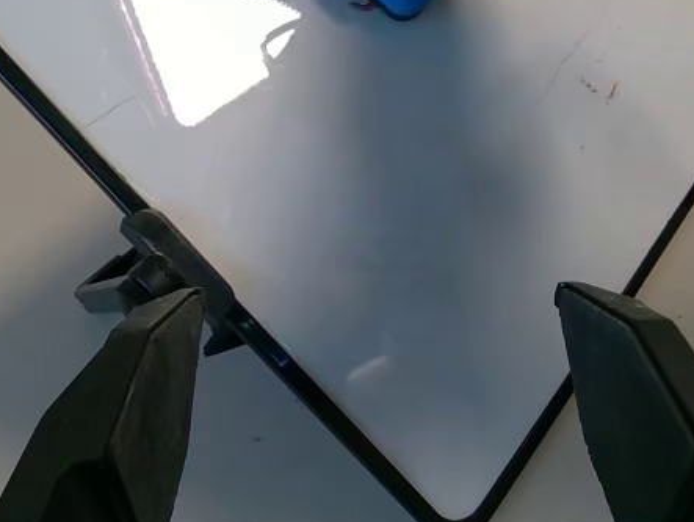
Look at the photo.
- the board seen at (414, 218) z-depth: 103mm.
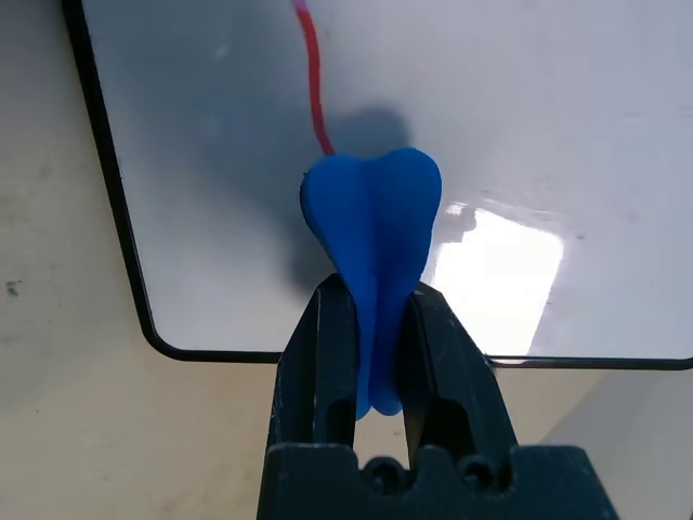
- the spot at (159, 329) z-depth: 150mm.
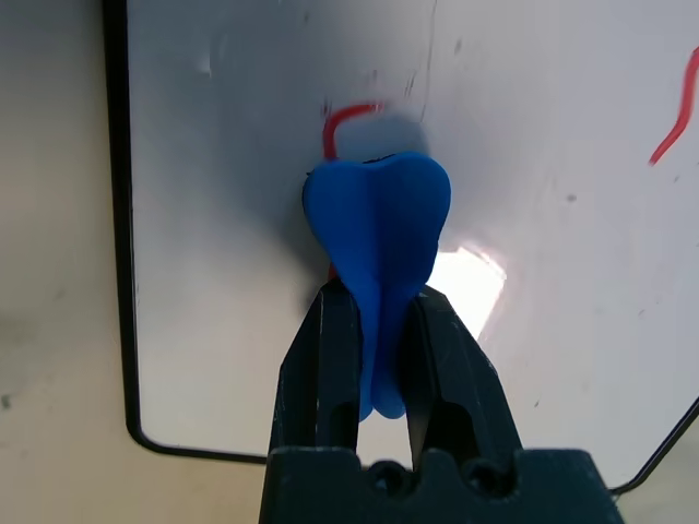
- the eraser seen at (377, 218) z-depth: 104mm.
